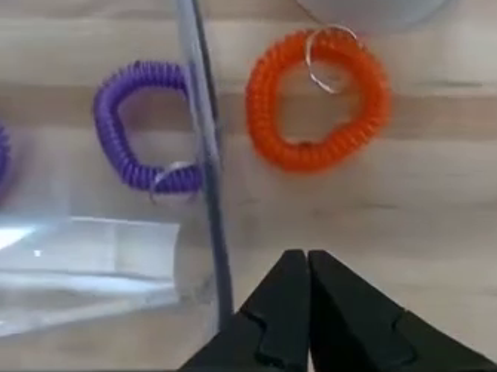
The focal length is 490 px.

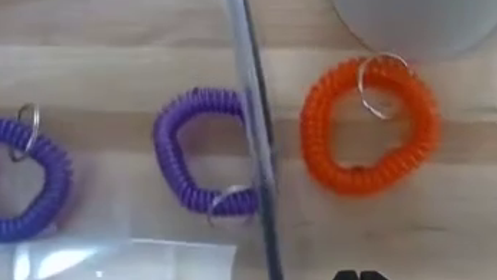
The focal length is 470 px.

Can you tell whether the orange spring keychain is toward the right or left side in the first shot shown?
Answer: right
